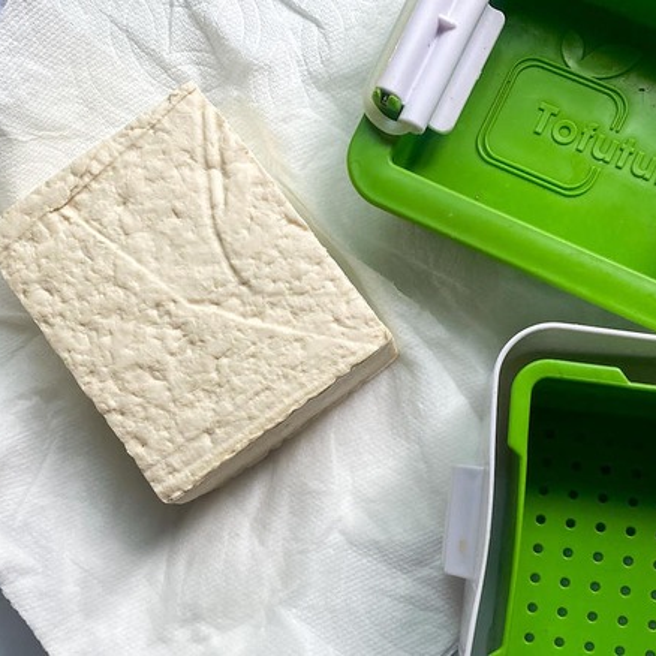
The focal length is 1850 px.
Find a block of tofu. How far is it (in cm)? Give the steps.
Position in the image: (186, 295)
Edges: (75, 161), (294, 430)
Size in pixels = √((294 - 75)² + (430 - 161)²) = 347 px
Real size ≈ 12.0 cm
Depth = focal length × real size / size in pixels = 1850 × 12.0 / 347 = 64.0 cm
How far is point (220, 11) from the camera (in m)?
0.665
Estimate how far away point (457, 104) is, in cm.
64.2
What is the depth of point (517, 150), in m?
0.659
